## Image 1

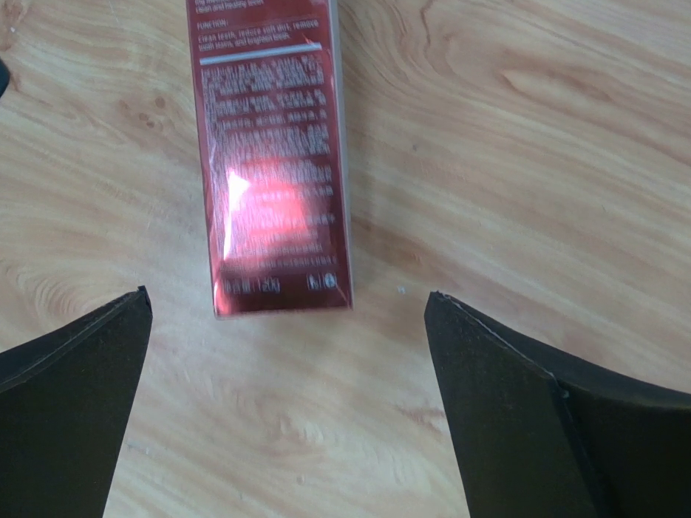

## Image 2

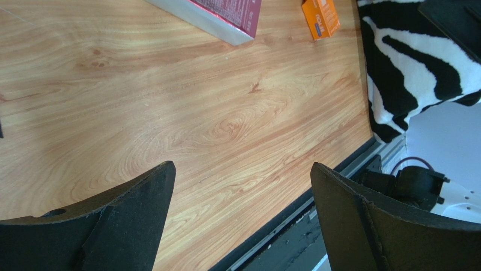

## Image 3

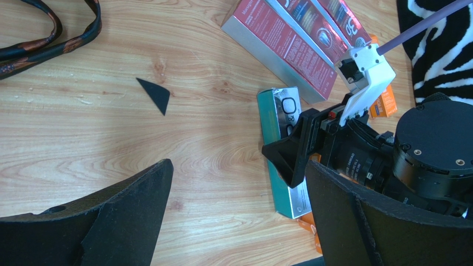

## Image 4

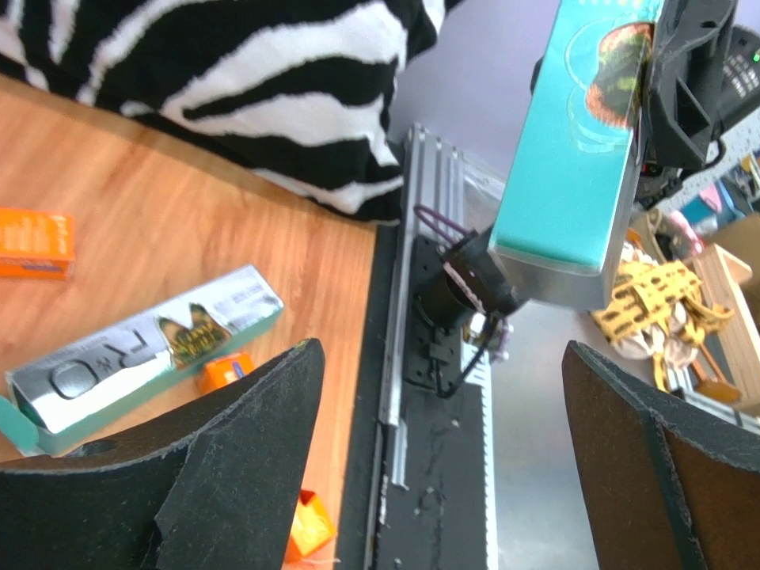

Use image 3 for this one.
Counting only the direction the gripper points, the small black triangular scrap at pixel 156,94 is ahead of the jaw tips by 5.8 inches.
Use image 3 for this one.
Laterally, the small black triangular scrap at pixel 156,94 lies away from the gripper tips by 4.1 inches left.
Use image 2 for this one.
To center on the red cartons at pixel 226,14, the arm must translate left.
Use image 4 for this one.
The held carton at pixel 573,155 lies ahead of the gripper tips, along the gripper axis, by 2.9 inches.
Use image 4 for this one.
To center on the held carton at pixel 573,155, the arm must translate right.
